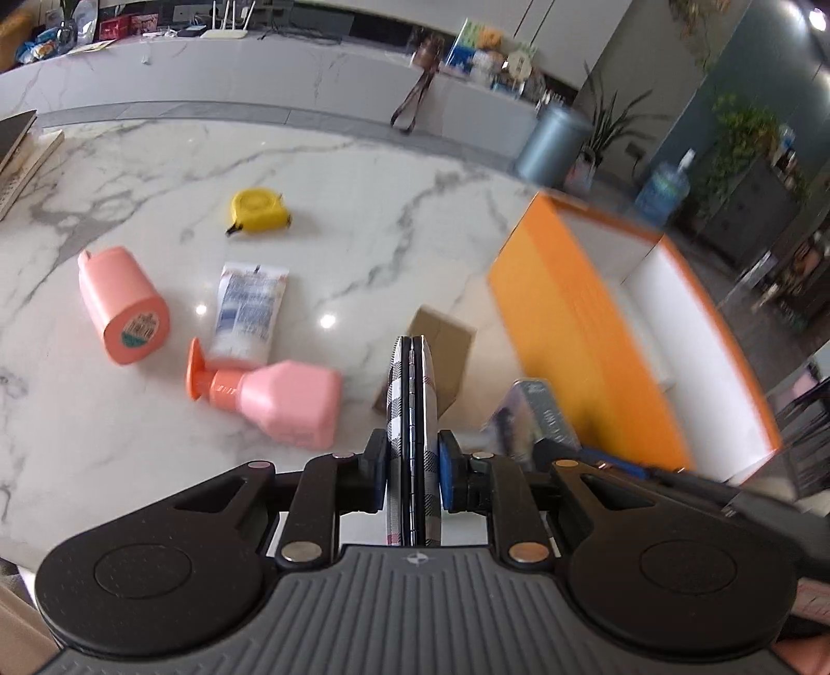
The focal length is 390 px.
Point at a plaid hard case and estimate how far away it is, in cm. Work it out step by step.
Pixel: (412, 415)
Opposite edges: (388, 441), (437, 441)
Span in pixels = 437 - 388 = 49 px
True span: about 1.7 cm
Distance from the camera = focal length * true span / span in pixels = 390 * 1.7 / 49 = 13.5 cm
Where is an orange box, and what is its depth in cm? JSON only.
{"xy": [581, 332], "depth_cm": 28.2}
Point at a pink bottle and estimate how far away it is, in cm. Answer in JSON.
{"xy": [275, 397], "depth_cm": 21.4}
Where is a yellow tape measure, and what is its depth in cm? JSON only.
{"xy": [257, 210], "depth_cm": 33.2}
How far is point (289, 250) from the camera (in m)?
0.34
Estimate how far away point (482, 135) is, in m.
1.67
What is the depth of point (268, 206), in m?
0.34
